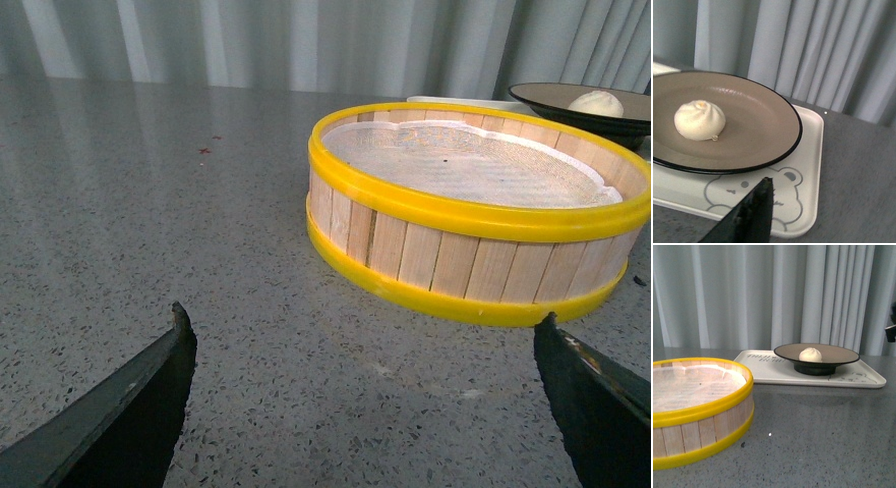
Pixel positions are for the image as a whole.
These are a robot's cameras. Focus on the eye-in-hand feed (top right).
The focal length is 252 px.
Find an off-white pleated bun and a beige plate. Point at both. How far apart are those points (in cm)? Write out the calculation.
Off-white pleated bun: pixel (699, 119), depth ≈ 29.5 cm
Beige plate: pixel (755, 131), depth ≈ 36.8 cm
Offset across the image ≈ 5.2 cm
Depth offset = 36.8 - 29.5 = 7.3 cm
Distance = √(offset across the image² + depth offset²) = √(5.2² + 7.3²) = 9.0 cm
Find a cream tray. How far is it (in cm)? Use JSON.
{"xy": [805, 163], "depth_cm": 36.5}
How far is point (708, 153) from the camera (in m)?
0.304
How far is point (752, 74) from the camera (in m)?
0.500
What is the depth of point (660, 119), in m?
0.317
